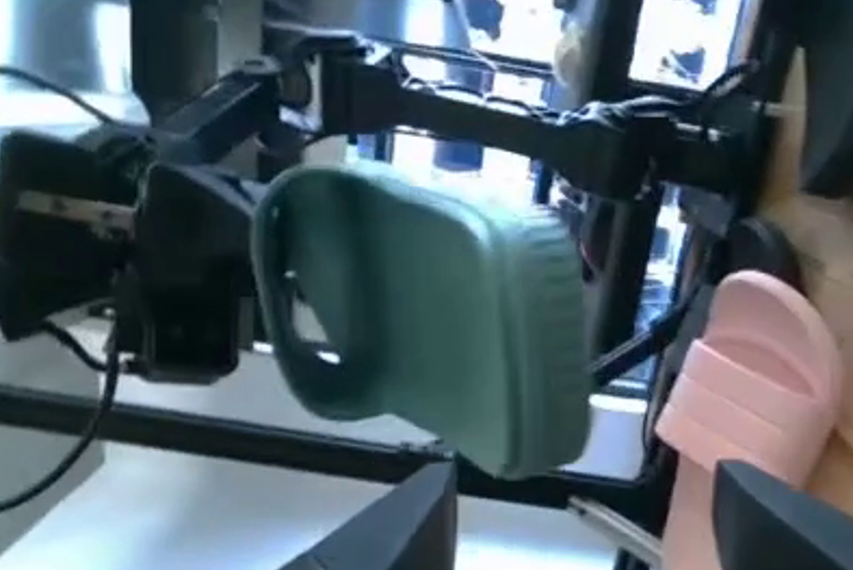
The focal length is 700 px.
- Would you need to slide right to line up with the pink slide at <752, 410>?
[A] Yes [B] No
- [A]
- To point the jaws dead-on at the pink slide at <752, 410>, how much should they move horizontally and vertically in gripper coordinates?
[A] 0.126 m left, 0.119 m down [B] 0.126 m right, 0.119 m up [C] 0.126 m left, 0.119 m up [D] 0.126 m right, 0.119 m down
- [D]
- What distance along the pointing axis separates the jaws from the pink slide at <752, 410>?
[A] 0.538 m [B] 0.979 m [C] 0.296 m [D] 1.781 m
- [C]
